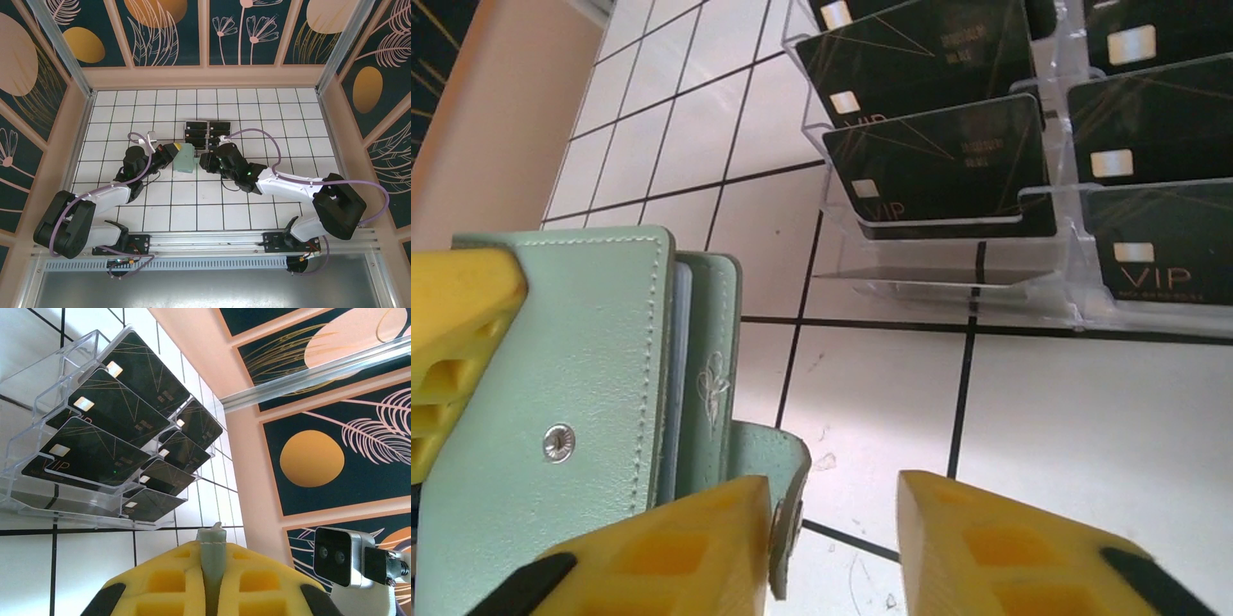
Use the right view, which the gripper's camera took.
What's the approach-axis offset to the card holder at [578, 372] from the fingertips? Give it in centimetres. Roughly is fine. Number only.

3

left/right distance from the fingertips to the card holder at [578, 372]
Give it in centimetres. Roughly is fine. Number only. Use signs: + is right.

-6

